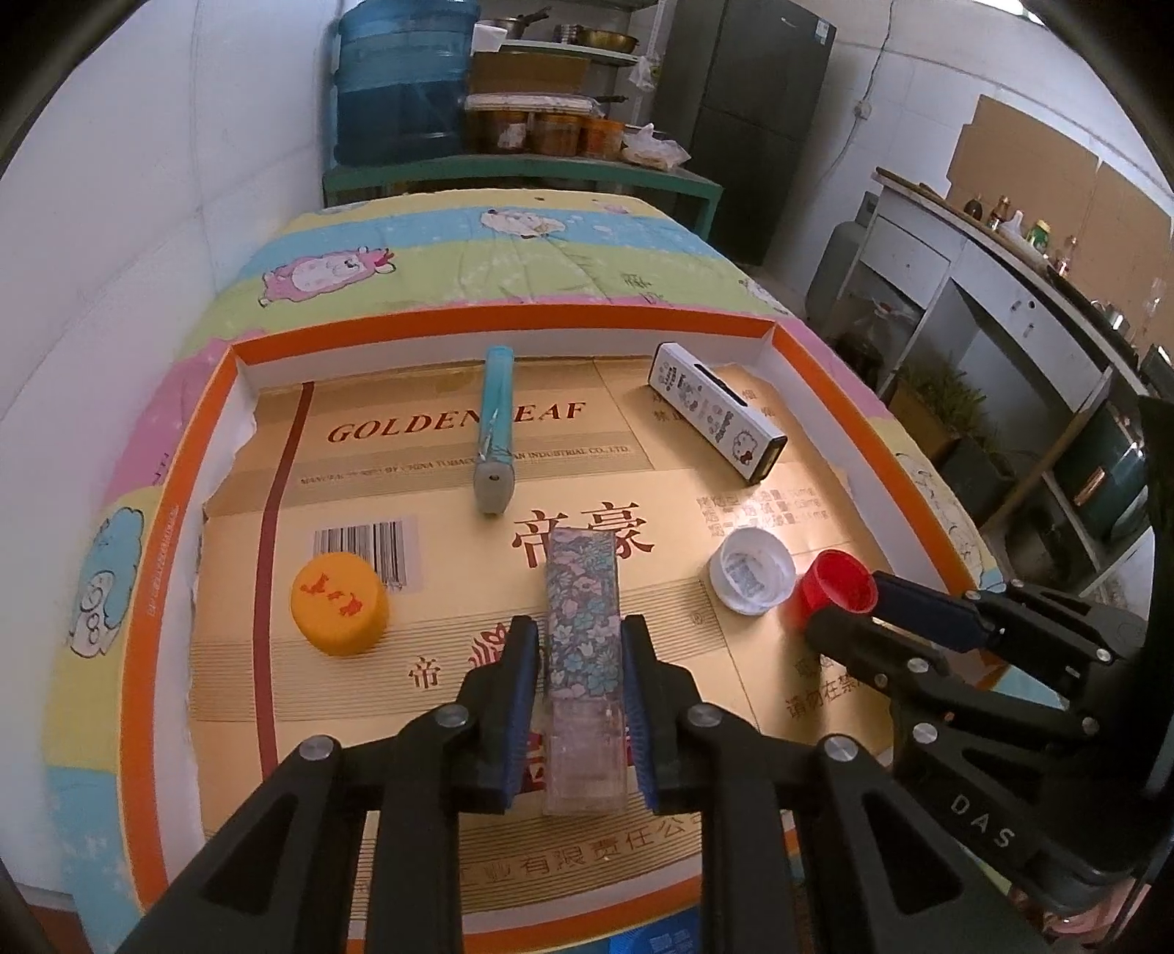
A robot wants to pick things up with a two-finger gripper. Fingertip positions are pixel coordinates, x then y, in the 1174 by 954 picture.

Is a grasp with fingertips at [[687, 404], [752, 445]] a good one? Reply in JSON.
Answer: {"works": false, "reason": "too_narrow"}

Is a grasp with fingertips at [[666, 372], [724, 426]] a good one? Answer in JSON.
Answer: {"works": false, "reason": "too_narrow"}

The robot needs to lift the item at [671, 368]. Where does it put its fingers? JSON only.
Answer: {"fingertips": [[652, 353], [767, 486]]}

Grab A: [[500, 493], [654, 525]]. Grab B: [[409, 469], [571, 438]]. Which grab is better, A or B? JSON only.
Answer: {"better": "B", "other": "finger_hits_object"}

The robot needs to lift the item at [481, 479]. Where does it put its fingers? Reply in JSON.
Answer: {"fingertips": [[452, 420], [539, 423]]}

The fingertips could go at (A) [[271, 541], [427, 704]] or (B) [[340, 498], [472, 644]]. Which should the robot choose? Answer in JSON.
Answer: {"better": "A", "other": "slips"}

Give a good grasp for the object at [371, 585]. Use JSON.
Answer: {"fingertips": [[280, 659], [408, 561]]}

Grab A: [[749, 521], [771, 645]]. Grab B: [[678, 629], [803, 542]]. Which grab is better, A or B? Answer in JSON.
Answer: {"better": "A", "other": "blocked"}

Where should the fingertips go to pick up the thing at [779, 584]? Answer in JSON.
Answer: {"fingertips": [[727, 517], [764, 648]]}

